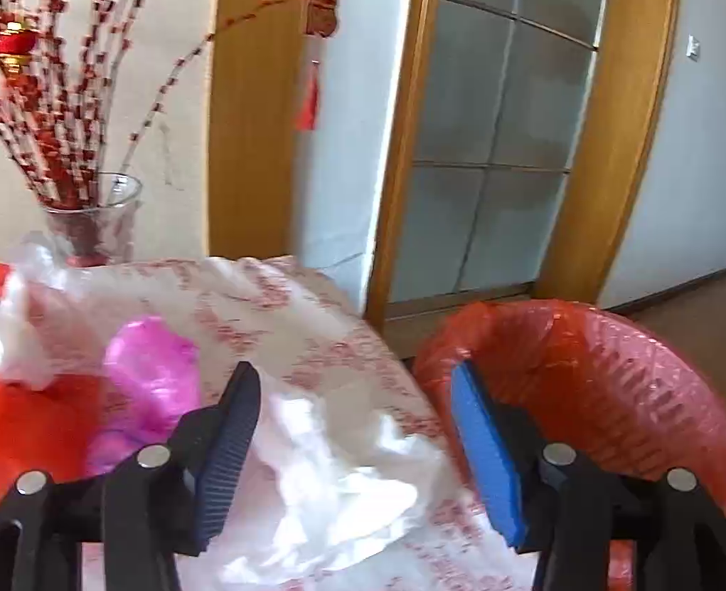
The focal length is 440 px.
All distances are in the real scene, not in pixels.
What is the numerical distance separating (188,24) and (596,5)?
141.3cm

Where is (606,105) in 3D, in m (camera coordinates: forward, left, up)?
(1.285, -0.880, 0.663)

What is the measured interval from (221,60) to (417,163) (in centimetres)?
75.7

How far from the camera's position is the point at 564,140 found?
4.724 feet

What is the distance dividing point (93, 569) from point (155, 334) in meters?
0.128

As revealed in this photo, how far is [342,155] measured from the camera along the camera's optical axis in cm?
82.7

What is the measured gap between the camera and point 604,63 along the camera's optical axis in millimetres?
1242

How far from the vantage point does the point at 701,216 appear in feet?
5.598

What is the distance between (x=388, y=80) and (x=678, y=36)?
1.170 m

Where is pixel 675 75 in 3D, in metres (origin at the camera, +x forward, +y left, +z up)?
(1.104, -1.119, 0.752)

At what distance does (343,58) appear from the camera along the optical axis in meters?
0.715

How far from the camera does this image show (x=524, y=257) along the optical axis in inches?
66.12

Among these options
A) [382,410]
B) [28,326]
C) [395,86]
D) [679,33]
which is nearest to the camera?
[28,326]

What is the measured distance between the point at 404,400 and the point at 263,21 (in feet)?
2.101

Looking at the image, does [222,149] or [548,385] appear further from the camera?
[222,149]

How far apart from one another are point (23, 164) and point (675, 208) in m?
2.108

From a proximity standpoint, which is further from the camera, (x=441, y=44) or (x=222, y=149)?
(x=441, y=44)

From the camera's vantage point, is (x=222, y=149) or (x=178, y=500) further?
(x=222, y=149)

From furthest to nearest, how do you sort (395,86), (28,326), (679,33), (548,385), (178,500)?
(679,33), (395,86), (548,385), (28,326), (178,500)

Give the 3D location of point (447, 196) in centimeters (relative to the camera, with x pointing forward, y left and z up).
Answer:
(137.6, -27.6, 31.7)

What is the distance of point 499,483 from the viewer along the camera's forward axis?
0.080 metres

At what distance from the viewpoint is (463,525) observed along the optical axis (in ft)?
0.710

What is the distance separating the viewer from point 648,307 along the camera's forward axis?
1876 millimetres
